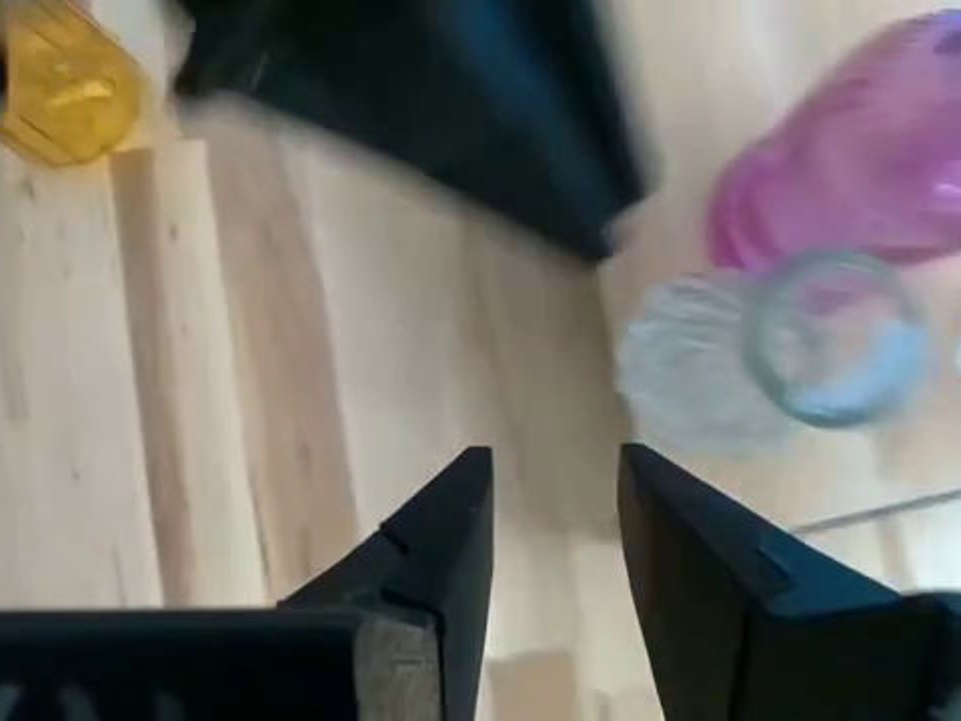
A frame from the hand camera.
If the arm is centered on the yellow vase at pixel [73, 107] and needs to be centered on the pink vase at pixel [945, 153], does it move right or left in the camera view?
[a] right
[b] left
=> [a]
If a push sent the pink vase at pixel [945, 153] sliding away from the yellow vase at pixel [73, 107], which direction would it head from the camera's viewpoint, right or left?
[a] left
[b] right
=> [b]
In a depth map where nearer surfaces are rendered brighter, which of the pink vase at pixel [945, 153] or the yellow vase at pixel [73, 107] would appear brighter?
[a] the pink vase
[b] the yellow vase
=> [a]
